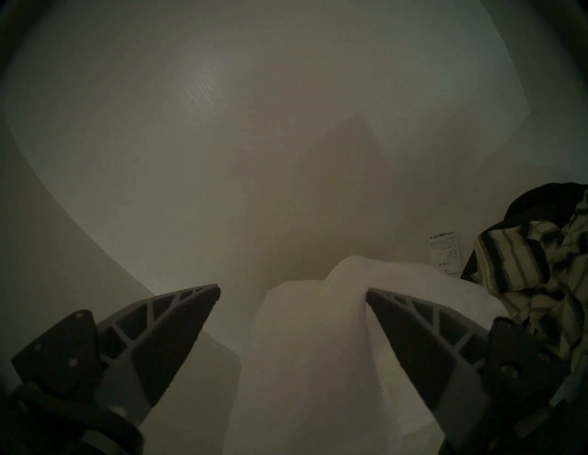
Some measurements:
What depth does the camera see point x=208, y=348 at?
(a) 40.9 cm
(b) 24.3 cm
a
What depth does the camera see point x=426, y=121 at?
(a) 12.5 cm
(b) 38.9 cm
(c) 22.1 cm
b
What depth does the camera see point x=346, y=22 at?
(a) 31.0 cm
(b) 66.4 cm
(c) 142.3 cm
a
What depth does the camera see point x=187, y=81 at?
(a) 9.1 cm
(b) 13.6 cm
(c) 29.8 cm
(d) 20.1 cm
c
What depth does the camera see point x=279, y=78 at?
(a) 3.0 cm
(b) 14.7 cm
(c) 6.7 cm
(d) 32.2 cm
d
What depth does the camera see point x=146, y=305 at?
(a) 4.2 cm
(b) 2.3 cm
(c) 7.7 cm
c
